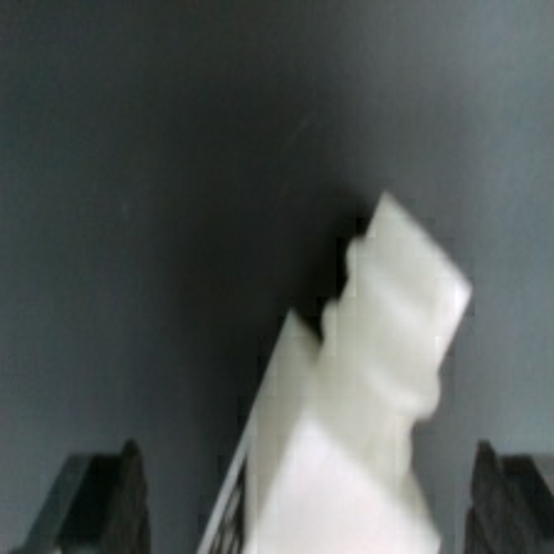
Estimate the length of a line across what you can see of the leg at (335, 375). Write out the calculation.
True size ≈ 3.8 cm
Opposite edges: (268, 367), (438, 388)
Apparent size = √((438 − 268)² + (388 − 367)²) = 171 px
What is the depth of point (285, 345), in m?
0.091
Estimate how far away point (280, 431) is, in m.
0.075
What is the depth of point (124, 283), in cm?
9.3
